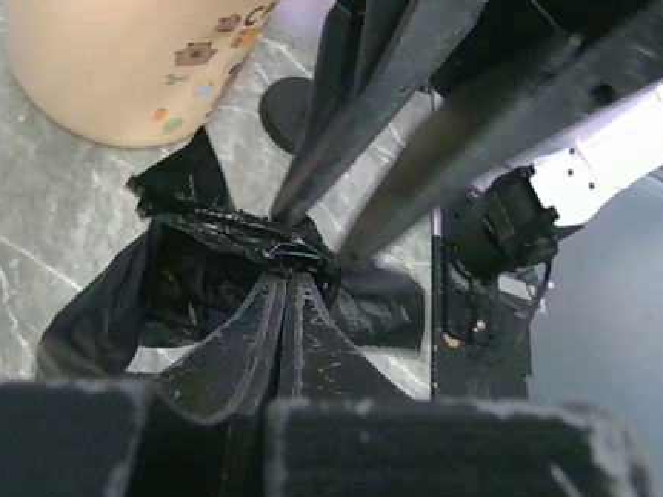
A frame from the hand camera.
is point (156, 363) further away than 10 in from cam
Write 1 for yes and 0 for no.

1

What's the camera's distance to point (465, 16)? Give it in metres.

around 0.14 m

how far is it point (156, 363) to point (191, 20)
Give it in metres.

around 0.26 m

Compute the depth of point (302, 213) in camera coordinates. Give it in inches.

around 6 in

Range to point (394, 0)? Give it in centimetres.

around 17 cm

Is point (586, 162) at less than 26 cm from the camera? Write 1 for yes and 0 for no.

0

